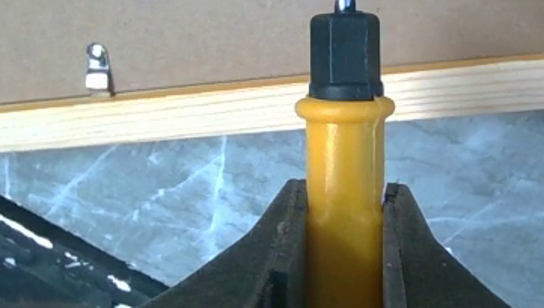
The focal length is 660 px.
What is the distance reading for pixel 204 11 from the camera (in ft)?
0.69

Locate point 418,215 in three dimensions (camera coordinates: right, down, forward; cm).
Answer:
(2.7, 1.1, 11.7)

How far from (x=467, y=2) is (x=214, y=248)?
0.449 ft

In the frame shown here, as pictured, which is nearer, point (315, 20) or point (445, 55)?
point (315, 20)

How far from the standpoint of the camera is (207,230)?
0.26 m

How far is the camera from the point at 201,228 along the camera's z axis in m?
0.26

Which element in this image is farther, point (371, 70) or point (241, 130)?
point (241, 130)

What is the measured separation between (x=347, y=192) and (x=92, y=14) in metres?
0.14

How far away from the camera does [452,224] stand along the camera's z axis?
0.723 ft

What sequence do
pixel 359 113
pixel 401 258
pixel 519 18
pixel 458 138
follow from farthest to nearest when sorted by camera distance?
pixel 458 138 > pixel 519 18 > pixel 359 113 > pixel 401 258

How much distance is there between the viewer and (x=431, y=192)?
0.22 meters

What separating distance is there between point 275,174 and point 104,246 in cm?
8.5

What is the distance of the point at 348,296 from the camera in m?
0.12

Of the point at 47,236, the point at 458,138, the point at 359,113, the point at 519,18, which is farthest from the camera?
the point at 47,236

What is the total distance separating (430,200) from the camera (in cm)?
22.0

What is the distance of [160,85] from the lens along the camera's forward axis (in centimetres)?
22.8

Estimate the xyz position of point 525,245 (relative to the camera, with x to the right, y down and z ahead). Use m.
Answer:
(0.086, 0.031, 0.214)

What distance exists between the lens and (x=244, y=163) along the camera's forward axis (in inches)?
9.43

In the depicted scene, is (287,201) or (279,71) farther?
(279,71)

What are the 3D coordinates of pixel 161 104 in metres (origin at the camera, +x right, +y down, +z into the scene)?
(-0.036, -0.017, 0.226)

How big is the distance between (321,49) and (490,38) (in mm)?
82
